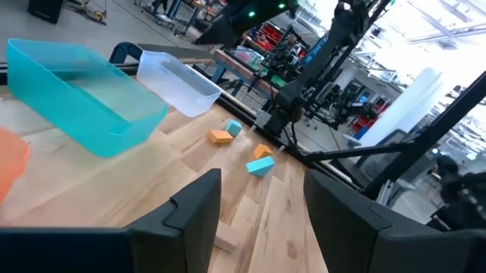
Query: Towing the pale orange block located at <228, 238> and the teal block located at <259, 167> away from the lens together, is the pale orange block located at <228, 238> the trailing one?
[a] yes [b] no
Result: [a] yes
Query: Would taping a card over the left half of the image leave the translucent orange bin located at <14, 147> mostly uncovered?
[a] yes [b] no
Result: [b] no
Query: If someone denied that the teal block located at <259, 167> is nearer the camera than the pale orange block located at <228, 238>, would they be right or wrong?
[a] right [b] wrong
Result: [a] right
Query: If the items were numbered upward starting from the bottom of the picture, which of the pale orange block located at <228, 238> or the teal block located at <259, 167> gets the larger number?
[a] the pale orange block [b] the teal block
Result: [b] the teal block
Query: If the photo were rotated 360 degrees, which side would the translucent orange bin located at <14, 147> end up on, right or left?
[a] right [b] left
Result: [b] left
